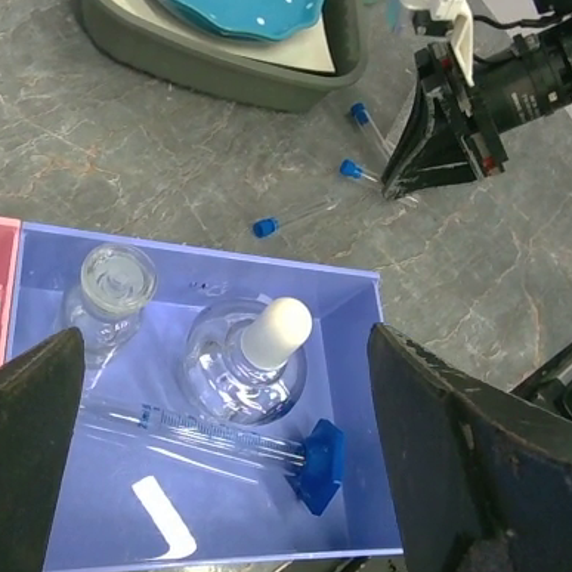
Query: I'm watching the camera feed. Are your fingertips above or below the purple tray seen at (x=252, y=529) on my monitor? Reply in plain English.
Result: The fingertips appear above the purple tray seen at (x=252, y=529) in the frame.
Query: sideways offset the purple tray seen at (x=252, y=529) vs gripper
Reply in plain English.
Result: Laterally, the purple tray seen at (x=252, y=529) lies away from the gripper tips by 1.4 centimeters right.
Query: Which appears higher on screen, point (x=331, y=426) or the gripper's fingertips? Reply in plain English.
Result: In the frame, the gripper's fingertips appear higher than point (x=331, y=426).
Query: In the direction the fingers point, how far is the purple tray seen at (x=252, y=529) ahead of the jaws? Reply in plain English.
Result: Ignoring sideways offset, the purple tray seen at (x=252, y=529) is ahead of the fingertips along the approach axis by 1.9 centimeters.
